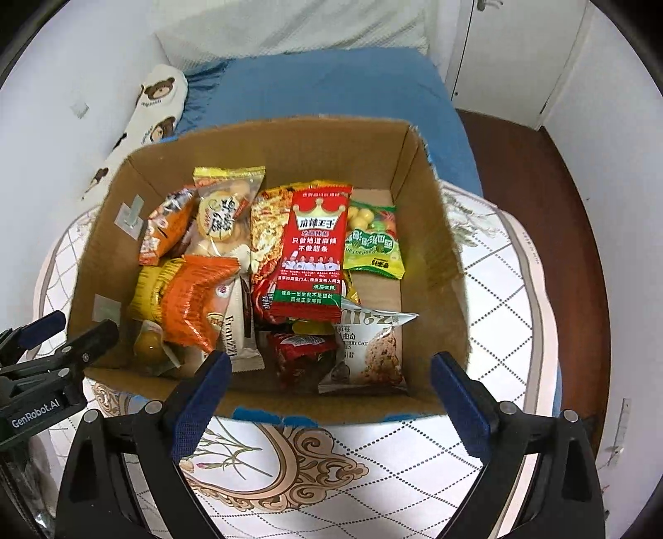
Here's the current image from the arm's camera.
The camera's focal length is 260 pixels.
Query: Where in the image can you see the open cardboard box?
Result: (448, 265)
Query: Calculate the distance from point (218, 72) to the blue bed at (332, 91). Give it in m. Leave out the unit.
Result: 0.763
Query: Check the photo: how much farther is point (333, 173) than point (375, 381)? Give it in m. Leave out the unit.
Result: 0.060
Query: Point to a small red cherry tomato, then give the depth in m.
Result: No small red cherry tomato in this image.
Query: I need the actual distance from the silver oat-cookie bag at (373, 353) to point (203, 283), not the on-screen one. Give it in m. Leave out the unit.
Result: 0.176
